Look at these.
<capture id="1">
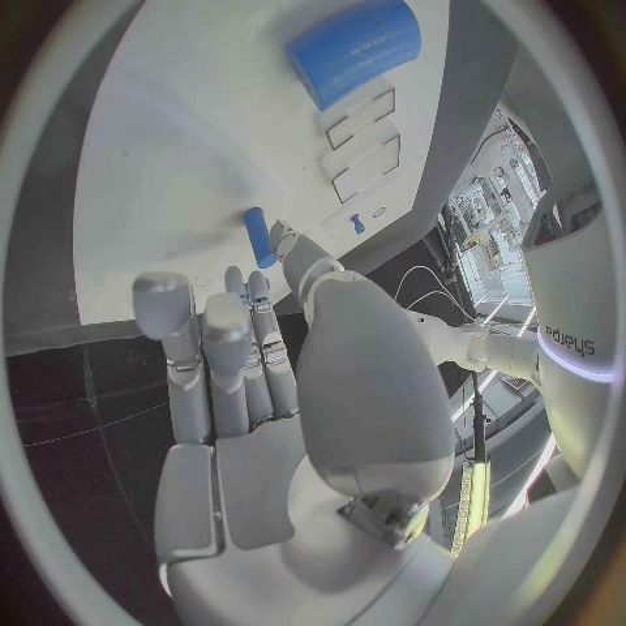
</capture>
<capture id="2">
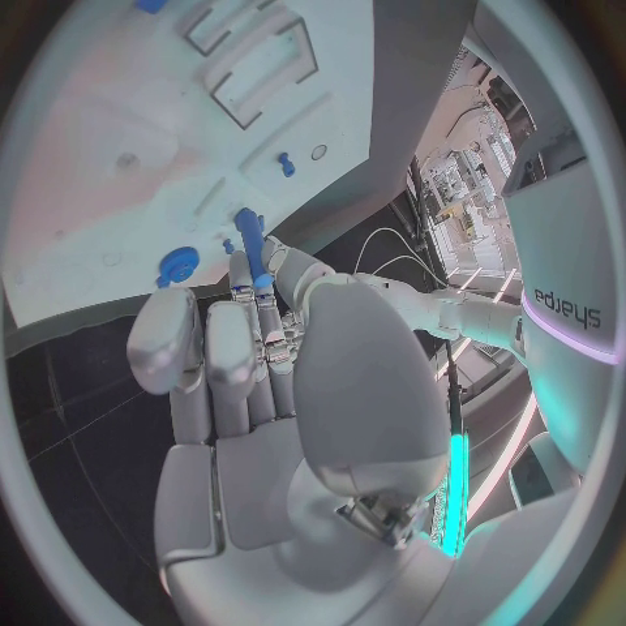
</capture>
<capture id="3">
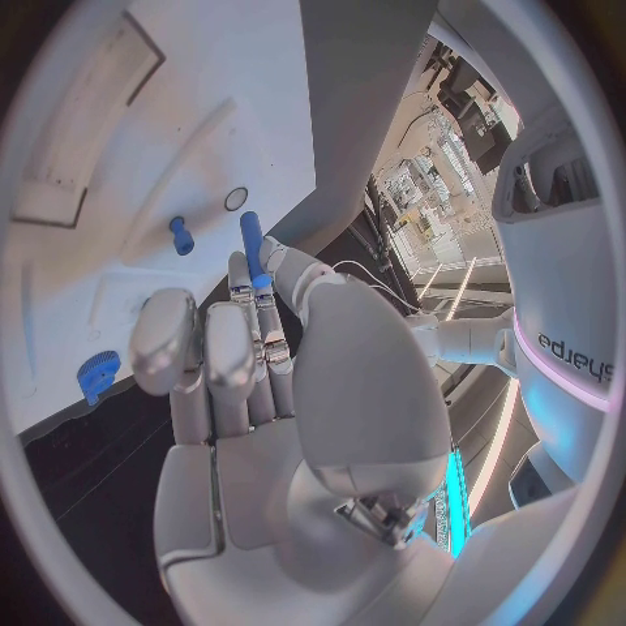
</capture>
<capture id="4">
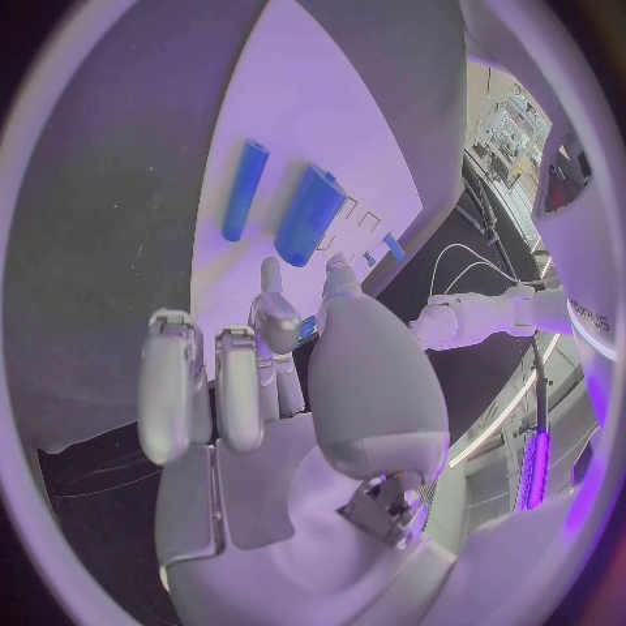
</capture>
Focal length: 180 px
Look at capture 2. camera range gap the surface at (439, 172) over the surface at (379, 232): 153.8 cm
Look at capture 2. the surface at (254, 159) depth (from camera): 15.1 cm
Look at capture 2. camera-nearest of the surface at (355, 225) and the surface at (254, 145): The surface at (254, 145)
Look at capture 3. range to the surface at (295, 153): 13.8 cm
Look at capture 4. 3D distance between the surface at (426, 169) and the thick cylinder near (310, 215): 24.5 cm
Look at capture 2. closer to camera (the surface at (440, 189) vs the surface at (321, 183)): The surface at (321, 183)
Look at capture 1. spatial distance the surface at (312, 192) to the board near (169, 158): 12.5 cm
